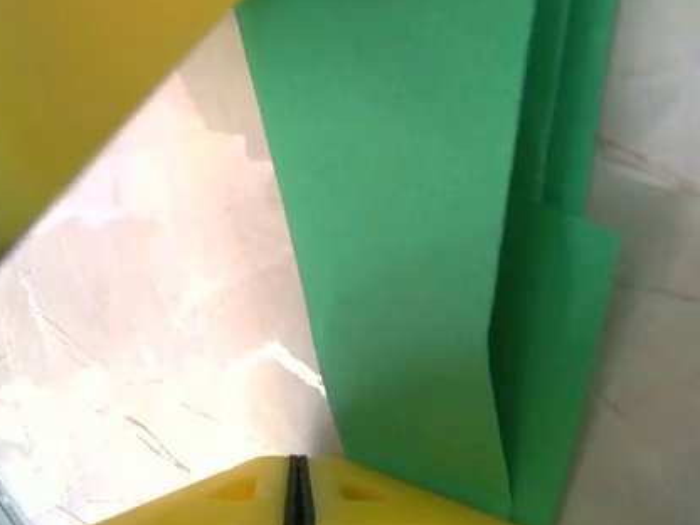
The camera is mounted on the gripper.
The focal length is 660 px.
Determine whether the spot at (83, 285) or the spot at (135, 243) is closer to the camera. the spot at (135, 243)
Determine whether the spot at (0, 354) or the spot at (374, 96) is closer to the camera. the spot at (374, 96)
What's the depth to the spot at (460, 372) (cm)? 6.9 cm
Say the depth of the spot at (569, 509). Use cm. 6.9 cm
